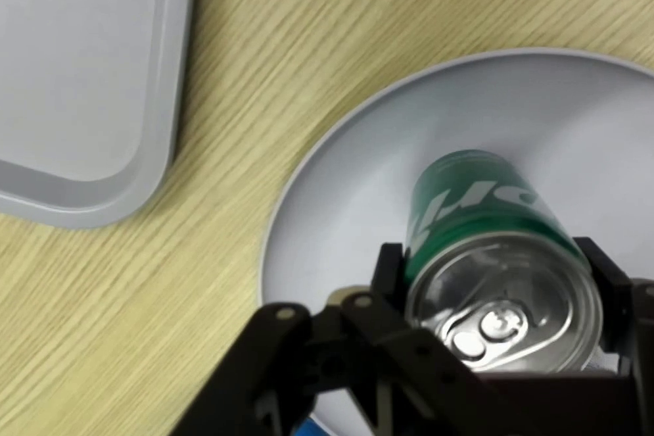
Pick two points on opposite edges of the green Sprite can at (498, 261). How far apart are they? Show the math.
Real span ≈ 5.0 cm
Endpoints: (407, 261), (586, 261)
Span in the image = 586 − 407 = 179 px
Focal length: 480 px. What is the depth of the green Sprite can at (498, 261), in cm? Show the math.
Distance = focal length × real span ÷ span in the image = 480 × 5.0 ÷ 179 = 13.4 cm
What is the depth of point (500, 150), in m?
0.229
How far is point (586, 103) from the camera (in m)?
0.217
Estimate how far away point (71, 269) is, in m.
0.269
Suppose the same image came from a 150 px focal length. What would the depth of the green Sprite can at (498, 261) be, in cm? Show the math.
Distance = focal length × real span ÷ span in the image = 150 × 5.0 ÷ 179 = 4.2 cm
